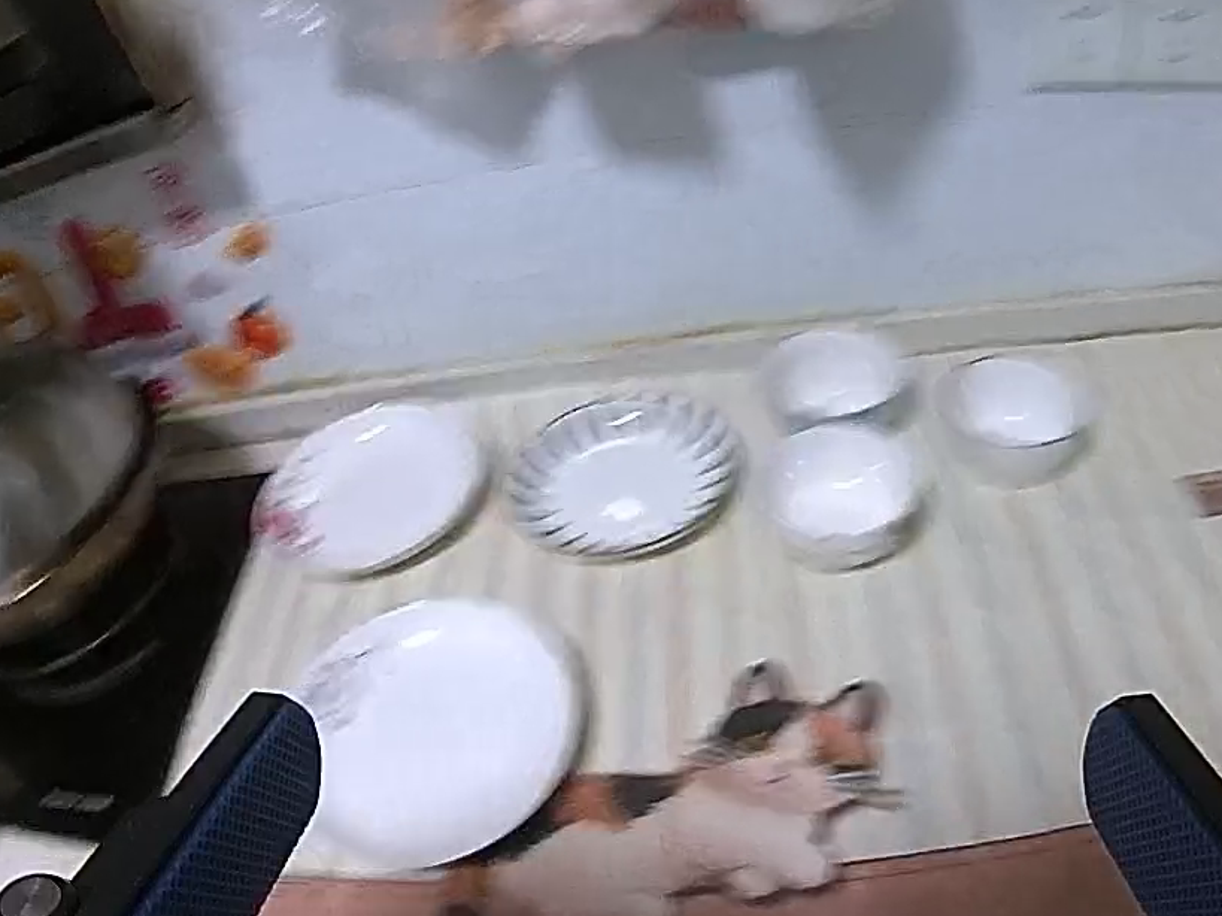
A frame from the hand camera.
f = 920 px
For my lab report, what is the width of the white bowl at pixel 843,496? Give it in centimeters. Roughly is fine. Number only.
11
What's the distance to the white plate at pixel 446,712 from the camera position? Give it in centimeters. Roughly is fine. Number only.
58
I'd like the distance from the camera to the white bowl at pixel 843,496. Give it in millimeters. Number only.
684
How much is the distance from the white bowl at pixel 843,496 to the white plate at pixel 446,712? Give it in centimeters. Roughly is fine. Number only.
33
